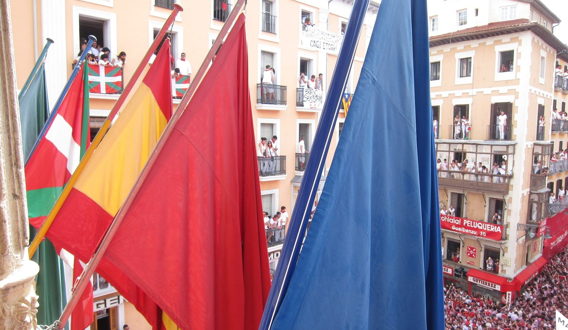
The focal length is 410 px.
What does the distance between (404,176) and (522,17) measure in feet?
80.1

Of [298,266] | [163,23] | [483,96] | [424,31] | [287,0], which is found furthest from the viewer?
[483,96]

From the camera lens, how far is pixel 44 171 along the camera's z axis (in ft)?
16.7

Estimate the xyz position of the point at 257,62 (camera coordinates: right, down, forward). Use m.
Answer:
(-0.94, -3.65, 14.55)

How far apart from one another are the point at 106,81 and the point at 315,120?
8.51 meters

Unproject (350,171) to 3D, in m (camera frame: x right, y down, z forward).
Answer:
(0.31, 0.03, 1.89)

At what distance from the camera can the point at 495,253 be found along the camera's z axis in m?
21.1

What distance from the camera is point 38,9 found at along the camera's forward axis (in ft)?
32.1

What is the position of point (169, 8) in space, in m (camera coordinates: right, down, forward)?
(-3.40, -4.67, 12.17)

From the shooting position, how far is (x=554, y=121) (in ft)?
81.2

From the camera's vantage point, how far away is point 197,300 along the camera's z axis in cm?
309

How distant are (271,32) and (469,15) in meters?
13.8

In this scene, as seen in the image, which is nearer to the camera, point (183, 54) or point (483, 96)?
point (183, 54)

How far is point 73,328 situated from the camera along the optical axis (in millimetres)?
4609

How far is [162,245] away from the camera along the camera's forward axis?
3.11 meters

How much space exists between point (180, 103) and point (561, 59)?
29729 millimetres

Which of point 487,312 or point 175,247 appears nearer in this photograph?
point 175,247

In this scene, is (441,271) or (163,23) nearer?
(441,271)

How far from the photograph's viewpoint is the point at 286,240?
5.95 feet

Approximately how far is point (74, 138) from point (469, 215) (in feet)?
69.9

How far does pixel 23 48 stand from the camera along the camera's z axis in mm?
9625

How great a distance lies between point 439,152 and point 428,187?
2227 centimetres

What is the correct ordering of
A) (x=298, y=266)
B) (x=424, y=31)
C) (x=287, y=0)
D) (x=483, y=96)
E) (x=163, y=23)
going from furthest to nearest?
(x=483, y=96) → (x=287, y=0) → (x=163, y=23) → (x=424, y=31) → (x=298, y=266)
